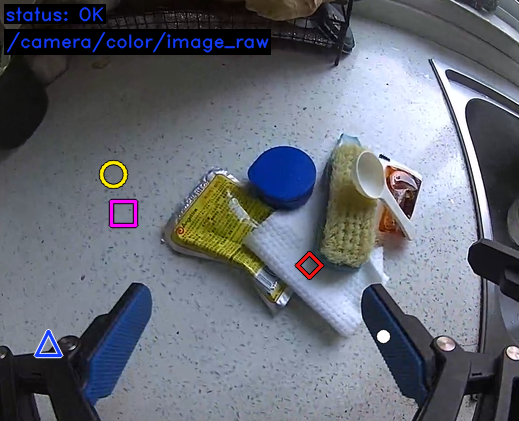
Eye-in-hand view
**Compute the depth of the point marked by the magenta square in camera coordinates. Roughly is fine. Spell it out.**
twenty centimetres

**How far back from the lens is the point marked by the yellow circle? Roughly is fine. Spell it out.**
twenty-one centimetres

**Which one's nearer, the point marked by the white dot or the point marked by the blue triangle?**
the point marked by the white dot

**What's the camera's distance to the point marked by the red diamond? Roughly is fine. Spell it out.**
eighteen centimetres

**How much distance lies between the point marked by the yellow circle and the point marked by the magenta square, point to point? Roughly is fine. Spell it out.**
four centimetres

